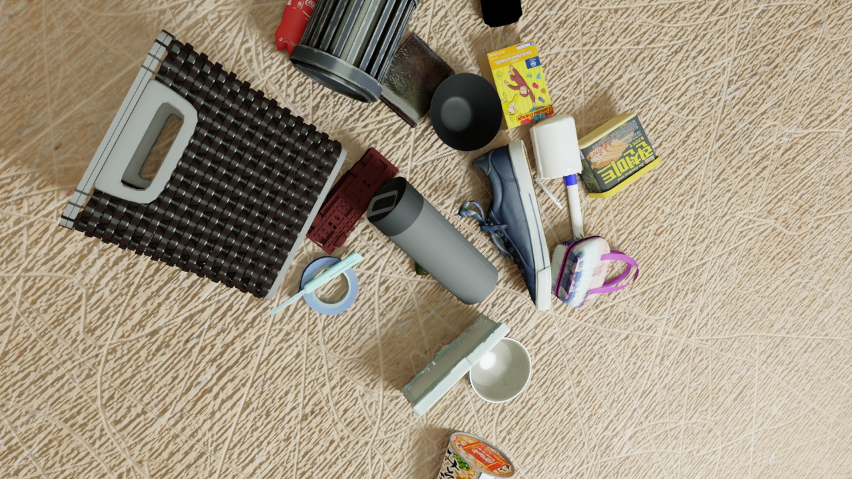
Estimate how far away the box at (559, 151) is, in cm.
104.2
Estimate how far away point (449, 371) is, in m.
0.976
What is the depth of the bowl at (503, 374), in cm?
106.1
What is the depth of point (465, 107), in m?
0.970
